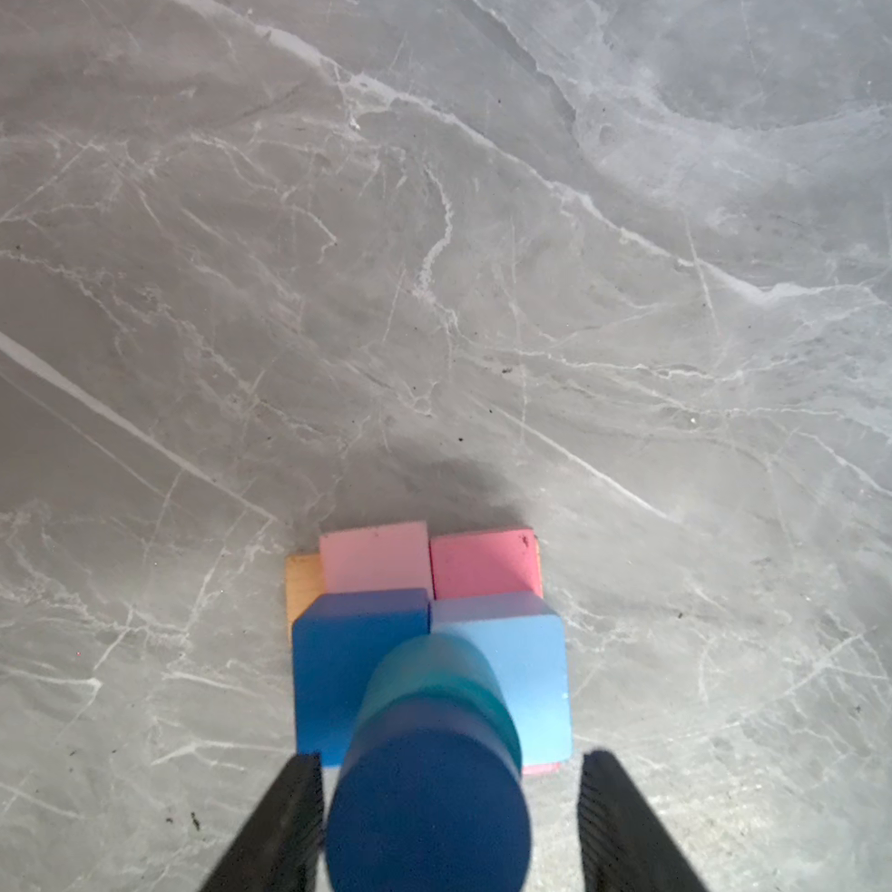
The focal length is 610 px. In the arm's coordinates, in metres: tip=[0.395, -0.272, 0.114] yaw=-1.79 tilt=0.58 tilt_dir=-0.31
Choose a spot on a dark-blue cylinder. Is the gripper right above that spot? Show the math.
Dark-blue cylinder: pixel (429, 848)
Spot straight below the gripper: (447, 793)
Offset right in the image ≈ -0.003 m
Offset up in the image ≈ -0.004 m
Image right, in the arm's axes = (cos(yaw), sin(yaw)) = (cos(-1.79), sin(-1.79)) = (-0.217, -0.976)
Image up, in the arm's axes = (-sin(yaw), cos(yaw)) = (0.976, -0.217)
Move = offset right × image right + offset up × image up = -0.003 × (-0.217, -0.976) + (-0.004) × (0.976, -0.217) = (-0.003, 0.004) m
Goal = tip + move = (0.395, -0.272) + (-0.003, 0.004) = (0.392, -0.268) m
Distance to move = √((-0.003)² + 0.004²) = 0.005 m
Lined up (within 0.02 m)? 0.005 < 0.02, so yes
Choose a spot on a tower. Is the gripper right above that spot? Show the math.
Tower: pixel (533, 671)
Spot straight below the gripper: (447, 793)
Offset right in the image ≈ 0.021 m
Offset up in the image ≈ 0.009 m
Image right, in the arm's axes = (cos(yaw), sin(yaw)) = (cos(-1.79), sin(-1.79)) = (-0.217, -0.976)
Image up, in the arm's axes = (-sin(yaw), cos(yaw)) = (0.976, -0.217)
Move = offset right × image right + offset up × image up = 0.021 × (-0.217, -0.976) + 0.009 × (0.976, -0.217) = (0.004, -0.022) m
Goal = tip + move = (0.395, -0.272) + (0.004, -0.022) = (0.399, -0.294) m
Distance to move = √(0.004² + (-0.022)²) = 0.022 m
Lined up (within 0.02 m)? 0.022 ≥ 0.02, so no
